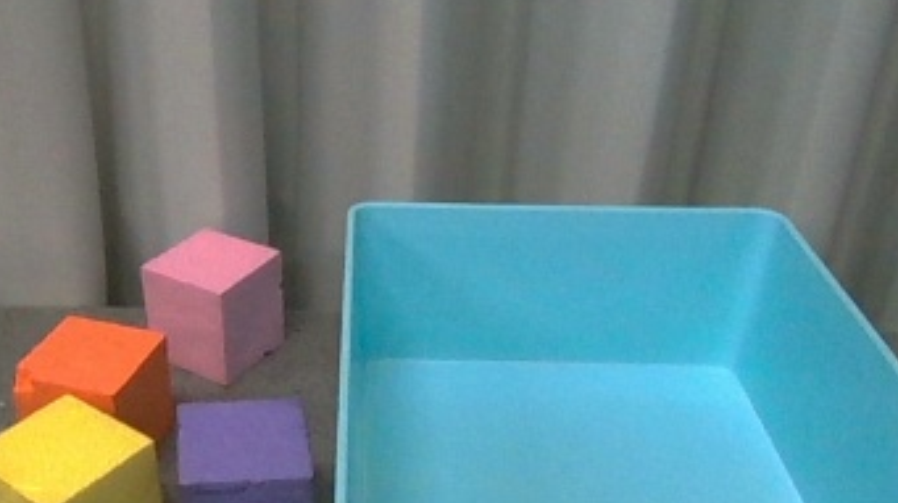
How far should the jaws open to grab the smooth block at (217, 285) in inches? Answer in a sentence.

I'd say 3 in.

From this vantage point, how far off is the smooth block at (217, 285) in inches? Answer in a sentence.

The camera is 23 in from the smooth block at (217, 285).

